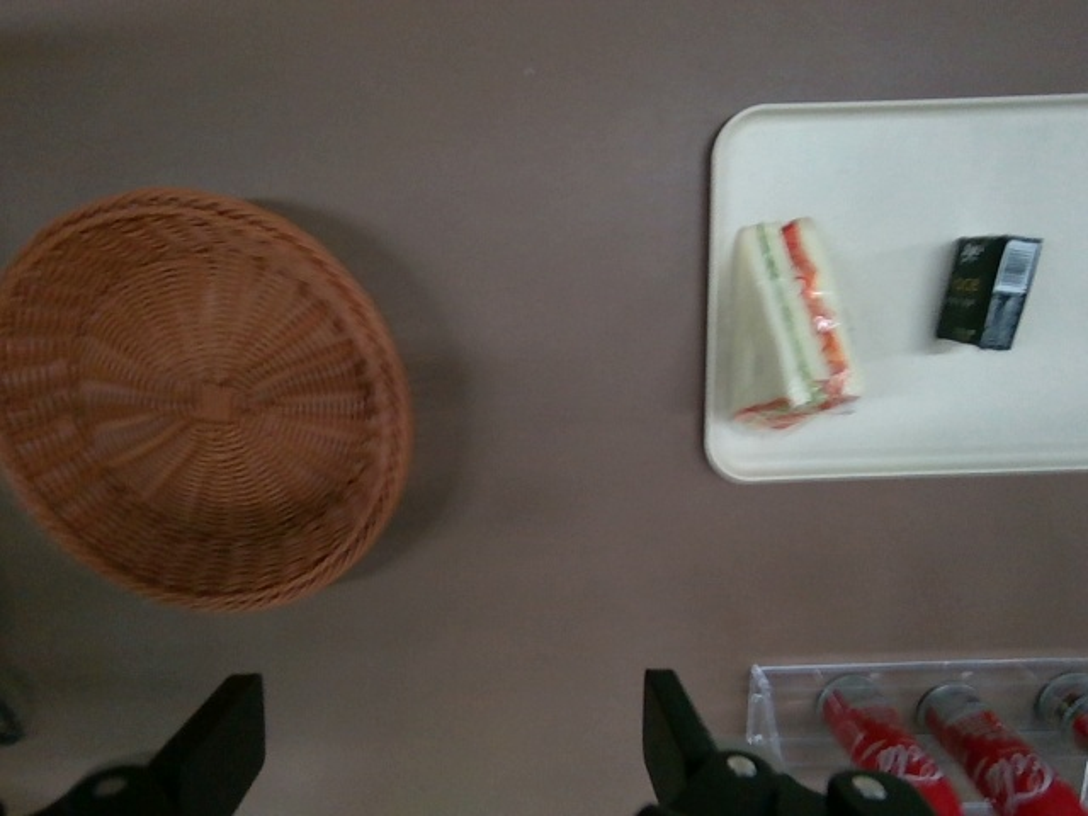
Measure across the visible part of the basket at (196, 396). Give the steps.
True size ~ 28.5 cm
Opposite edges: (206, 196), (206, 607)
Size in the image = 607 - 196 = 411 px
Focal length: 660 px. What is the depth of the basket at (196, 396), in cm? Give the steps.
Distance from the camera = focal length * true size / size in the image = 660 * 28.5 / 411 = 45.8 cm
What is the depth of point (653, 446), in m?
0.508
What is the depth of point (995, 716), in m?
0.531
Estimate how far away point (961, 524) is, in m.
0.522
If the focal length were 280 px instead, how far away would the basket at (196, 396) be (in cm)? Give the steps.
Distance from the camera = focal length * true size / size in the image = 280 * 28.5 / 411 = 19.4 cm
